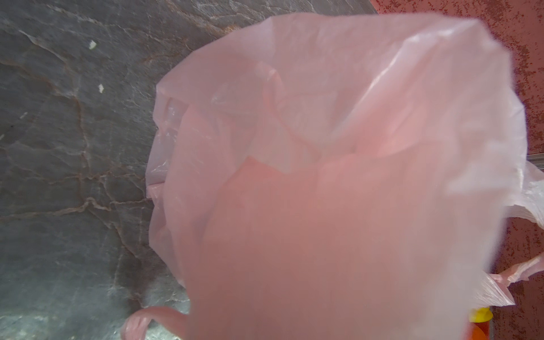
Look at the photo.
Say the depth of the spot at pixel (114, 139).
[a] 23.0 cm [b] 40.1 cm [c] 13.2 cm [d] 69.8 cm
c
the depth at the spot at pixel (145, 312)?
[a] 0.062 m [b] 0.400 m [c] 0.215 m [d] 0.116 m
d
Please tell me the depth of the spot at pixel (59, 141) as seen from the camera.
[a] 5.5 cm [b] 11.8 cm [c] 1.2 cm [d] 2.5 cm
b
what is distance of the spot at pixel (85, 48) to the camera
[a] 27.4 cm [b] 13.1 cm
b
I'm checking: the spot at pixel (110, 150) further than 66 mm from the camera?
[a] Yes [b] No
a
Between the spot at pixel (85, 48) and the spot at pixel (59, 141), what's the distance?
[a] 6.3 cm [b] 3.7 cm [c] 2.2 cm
a
